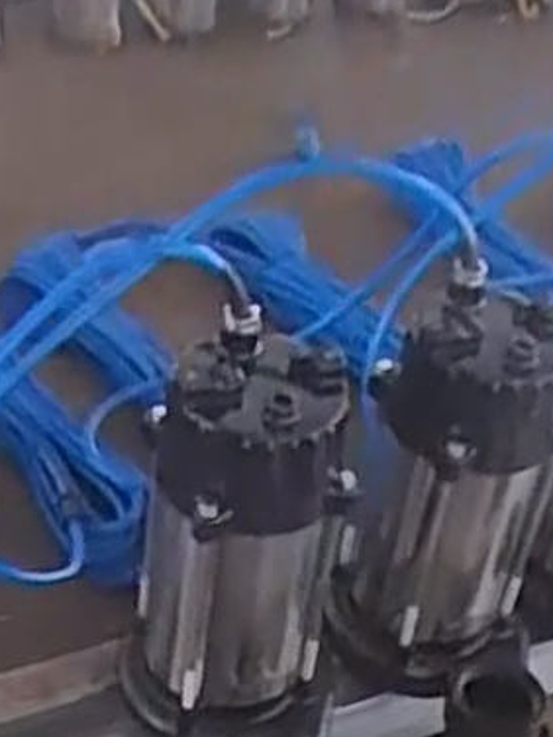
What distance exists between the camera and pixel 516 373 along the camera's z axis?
718 mm

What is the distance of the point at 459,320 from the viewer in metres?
0.77

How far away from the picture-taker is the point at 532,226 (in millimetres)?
1272

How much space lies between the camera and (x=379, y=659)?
0.88 metres

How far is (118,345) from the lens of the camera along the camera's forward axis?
0.97 meters

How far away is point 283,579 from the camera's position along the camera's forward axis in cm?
71.7

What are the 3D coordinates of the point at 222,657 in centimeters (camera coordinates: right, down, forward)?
(-2.9, 15.4, 74.4)

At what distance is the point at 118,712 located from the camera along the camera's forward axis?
807 millimetres

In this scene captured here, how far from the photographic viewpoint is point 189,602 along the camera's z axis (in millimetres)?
713

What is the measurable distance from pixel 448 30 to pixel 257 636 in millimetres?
1098

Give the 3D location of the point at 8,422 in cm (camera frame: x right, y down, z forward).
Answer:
(-17.3, 3.5, 91.5)

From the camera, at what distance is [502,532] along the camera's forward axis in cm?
81.6

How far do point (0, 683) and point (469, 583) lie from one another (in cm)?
28.2

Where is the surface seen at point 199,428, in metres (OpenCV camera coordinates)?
(-0.037, 0.029, 0.678)
